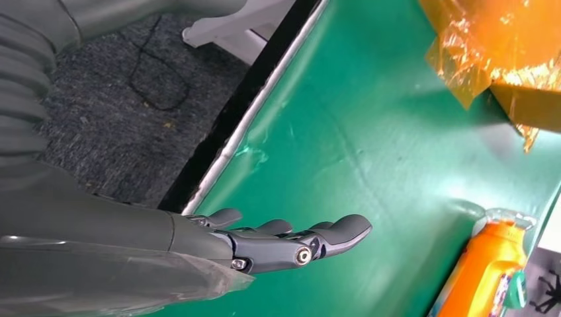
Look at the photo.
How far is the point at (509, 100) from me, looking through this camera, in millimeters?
453 mm
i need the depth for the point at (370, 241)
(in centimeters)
26.9 cm
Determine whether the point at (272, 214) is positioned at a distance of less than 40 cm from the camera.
Yes
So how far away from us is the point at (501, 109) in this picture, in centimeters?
46.3 cm
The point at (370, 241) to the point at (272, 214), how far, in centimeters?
12.3 cm
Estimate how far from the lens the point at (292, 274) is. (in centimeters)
21.5 cm
